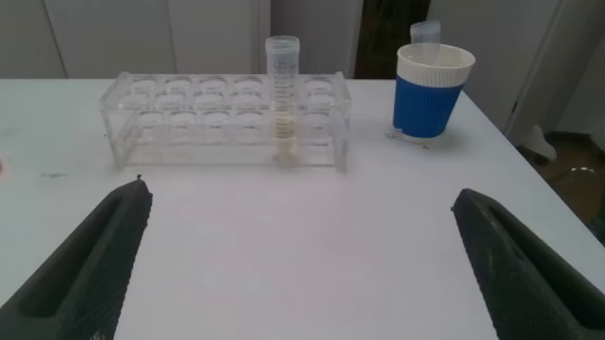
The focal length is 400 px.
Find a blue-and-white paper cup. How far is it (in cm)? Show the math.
Location: (432, 102)
Edge pixels: (430, 139), (437, 44)
Apparent span = √((437 − 430)² + (139 − 44)²) = 95 px
Real span ≈ 10.2 cm
Depth = focal length × real span ÷ apparent span = 400 × 10.2 ÷ 95 = 42.9 cm
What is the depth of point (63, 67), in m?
1.406
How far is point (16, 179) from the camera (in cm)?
40.8
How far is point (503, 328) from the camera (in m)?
0.096
